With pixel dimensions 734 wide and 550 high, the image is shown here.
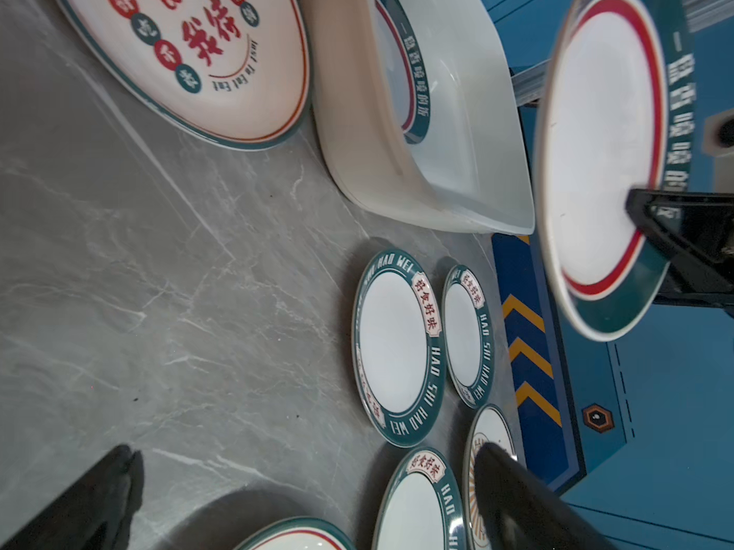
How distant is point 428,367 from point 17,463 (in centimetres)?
36.8

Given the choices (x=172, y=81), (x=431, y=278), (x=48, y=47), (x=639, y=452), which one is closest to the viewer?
(x=48, y=47)

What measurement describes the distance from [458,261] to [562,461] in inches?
17.74

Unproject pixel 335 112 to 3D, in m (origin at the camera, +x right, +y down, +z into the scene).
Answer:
(-0.028, -0.128, 0.291)

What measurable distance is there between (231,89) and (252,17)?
0.073 m

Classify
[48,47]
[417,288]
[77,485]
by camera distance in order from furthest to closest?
[417,288] > [48,47] > [77,485]

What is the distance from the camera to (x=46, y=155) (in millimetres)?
145

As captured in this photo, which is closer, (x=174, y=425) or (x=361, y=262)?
(x=174, y=425)

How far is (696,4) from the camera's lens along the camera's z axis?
2.063 feet

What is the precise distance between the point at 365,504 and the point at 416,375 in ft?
0.449

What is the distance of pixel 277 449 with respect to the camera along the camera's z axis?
0.239 metres

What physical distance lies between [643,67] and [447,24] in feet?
1.223

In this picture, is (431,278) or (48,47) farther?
(431,278)

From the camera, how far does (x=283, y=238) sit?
0.888 feet

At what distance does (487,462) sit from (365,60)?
25.2 centimetres

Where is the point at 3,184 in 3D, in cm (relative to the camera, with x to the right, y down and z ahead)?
(-16.2, -3.8, 13.1)

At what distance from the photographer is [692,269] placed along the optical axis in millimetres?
281

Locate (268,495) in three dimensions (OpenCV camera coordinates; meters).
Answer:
(-0.066, 0.137, 0.229)

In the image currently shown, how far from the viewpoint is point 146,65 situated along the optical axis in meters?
0.188

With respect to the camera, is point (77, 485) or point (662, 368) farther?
point (662, 368)

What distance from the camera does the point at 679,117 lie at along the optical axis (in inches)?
10.99

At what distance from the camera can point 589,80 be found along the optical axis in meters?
0.225

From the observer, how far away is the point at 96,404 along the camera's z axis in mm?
152
